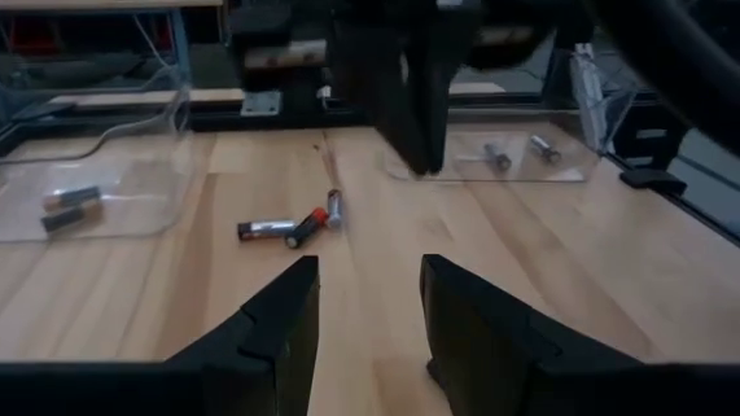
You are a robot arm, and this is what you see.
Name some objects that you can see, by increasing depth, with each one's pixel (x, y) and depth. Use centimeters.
battery: [280, 228]; 36.2 cm
battery: [319, 217]; 37.3 cm
battery: [91, 210]; 38.3 cm
battery: [68, 198]; 38.7 cm
battery: [335, 202]; 39.4 cm
battery: [500, 161]; 48.7 cm
battery: [543, 148]; 50.1 cm
clear plastic tray: [517, 144]; 52.4 cm

